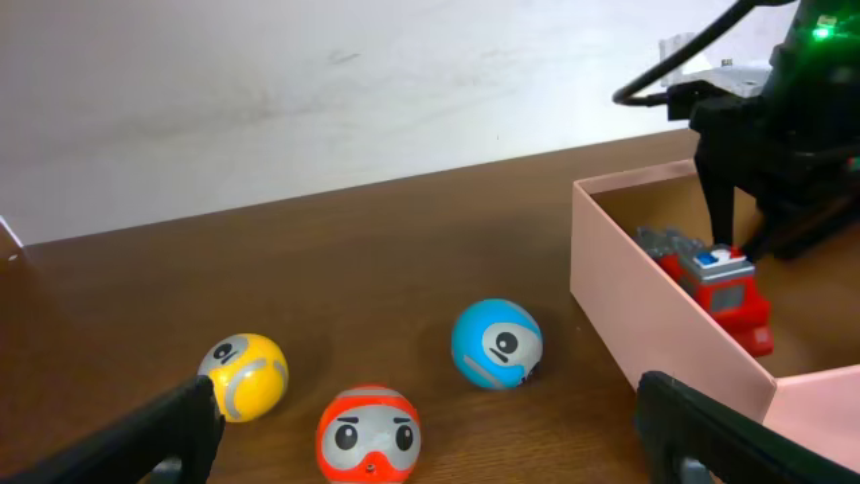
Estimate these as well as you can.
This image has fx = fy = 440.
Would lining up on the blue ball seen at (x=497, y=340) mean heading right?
Yes
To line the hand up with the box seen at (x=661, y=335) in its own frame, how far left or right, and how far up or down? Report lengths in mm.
The sideways and vertical offset from the gripper's axis to the box seen at (x=661, y=335) is 122 mm to the right and 72 mm down.
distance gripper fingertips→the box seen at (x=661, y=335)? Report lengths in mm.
Distance is 182 mm.
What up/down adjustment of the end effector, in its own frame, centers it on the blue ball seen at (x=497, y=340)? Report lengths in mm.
The gripper's vertical error to the blue ball seen at (x=497, y=340), expressed in its own frame, is 97 mm down.
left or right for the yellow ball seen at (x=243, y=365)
Confirmed: left.
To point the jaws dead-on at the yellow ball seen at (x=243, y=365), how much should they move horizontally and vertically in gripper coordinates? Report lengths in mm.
It's 119 mm to the left and 119 mm down in the gripper's frame.
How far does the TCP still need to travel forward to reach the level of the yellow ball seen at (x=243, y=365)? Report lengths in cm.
About 14.3 cm, forward only.
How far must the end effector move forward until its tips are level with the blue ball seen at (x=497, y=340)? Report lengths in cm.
14.0 cm from the fingertips.
